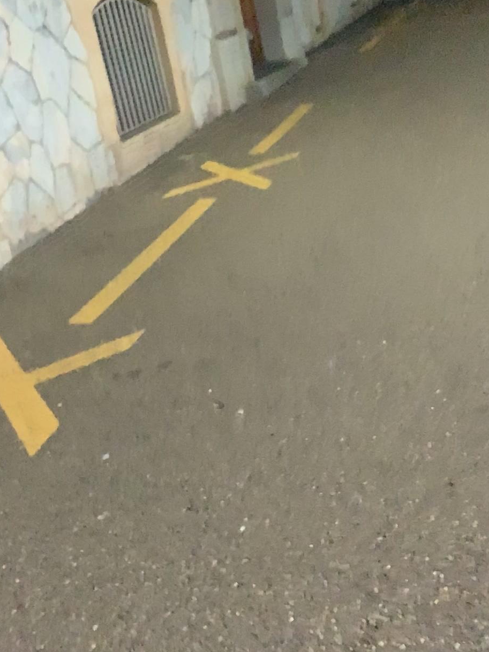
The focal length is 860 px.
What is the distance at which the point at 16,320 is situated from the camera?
4375mm

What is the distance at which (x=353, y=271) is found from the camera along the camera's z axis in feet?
13.3

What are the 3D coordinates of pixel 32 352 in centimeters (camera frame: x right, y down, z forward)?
(-95, 12, 392)

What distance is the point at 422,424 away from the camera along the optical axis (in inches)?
109

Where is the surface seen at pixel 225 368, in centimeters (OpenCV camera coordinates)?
(-7, 17, 340)

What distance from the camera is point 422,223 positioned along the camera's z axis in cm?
450

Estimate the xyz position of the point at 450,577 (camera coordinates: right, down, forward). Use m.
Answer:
(0.50, 0.61, 2.12)

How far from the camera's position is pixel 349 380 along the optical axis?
10.2 feet

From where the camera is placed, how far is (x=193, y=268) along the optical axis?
4.50 meters

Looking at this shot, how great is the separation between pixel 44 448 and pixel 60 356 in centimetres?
75

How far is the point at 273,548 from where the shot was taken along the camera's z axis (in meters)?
2.35

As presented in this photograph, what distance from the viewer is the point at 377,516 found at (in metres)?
2.39

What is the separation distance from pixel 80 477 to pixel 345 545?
1.00 meters

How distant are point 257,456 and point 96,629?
31.0 inches

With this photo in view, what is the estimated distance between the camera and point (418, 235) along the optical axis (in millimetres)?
4354
